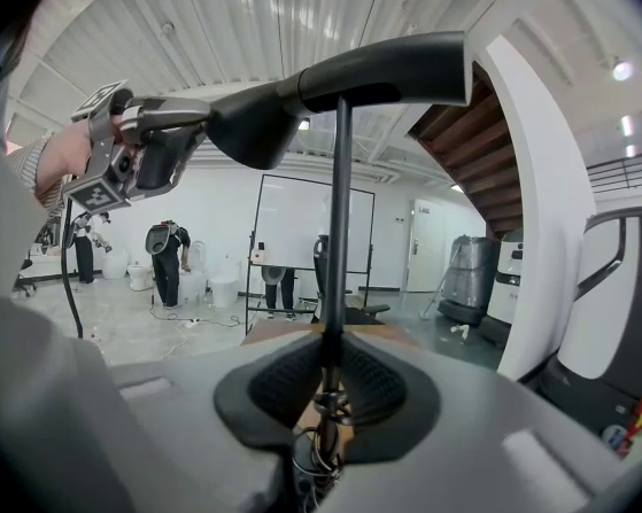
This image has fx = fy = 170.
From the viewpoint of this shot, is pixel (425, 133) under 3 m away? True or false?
True.

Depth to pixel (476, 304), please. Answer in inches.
59.7 in.

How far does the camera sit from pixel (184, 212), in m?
2.895 m.

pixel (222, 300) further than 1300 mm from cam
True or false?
True.

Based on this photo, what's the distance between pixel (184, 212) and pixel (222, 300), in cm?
194.6 cm.

